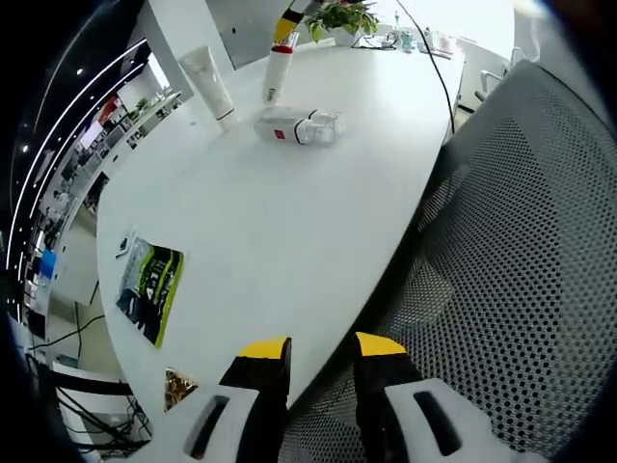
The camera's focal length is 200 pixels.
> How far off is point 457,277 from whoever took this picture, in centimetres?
around 11.9 centimetres
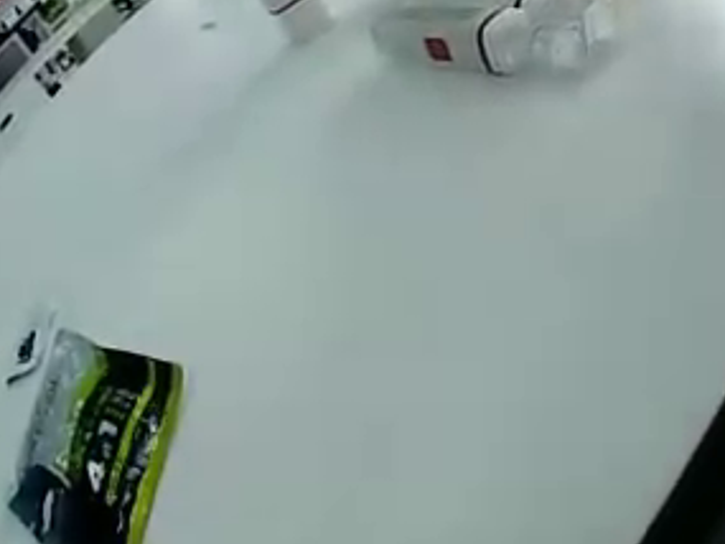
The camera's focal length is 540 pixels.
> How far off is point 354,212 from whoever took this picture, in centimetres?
around 23.4 centimetres
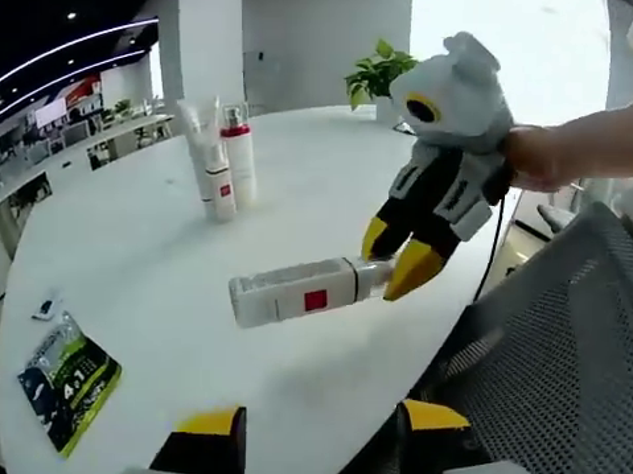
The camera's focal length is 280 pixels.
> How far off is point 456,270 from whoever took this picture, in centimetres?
around 30.7 centimetres
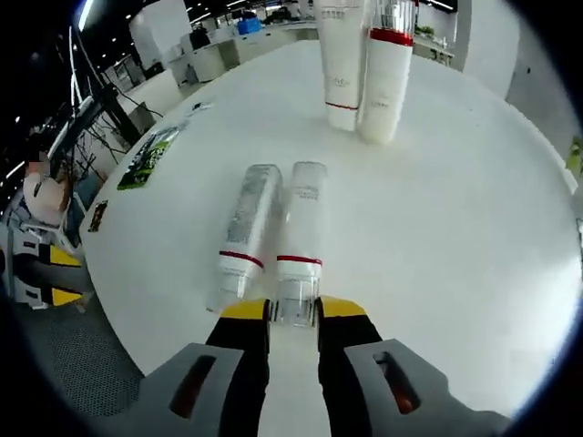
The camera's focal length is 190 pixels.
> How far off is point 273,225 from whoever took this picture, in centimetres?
around 15.3 centimetres
